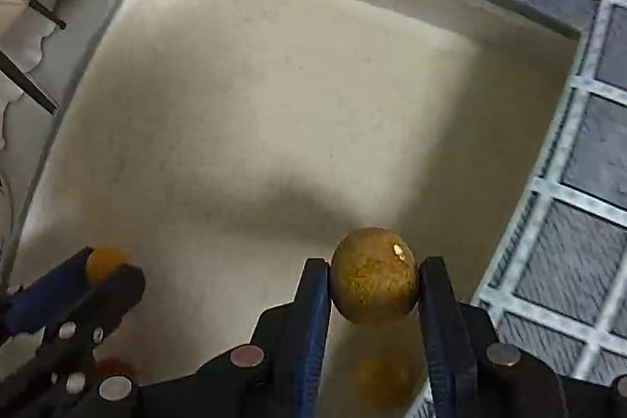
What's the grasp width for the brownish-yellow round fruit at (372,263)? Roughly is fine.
Approximately 2 cm.
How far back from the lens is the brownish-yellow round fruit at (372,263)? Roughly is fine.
The brownish-yellow round fruit at (372,263) sits about 11 cm away.
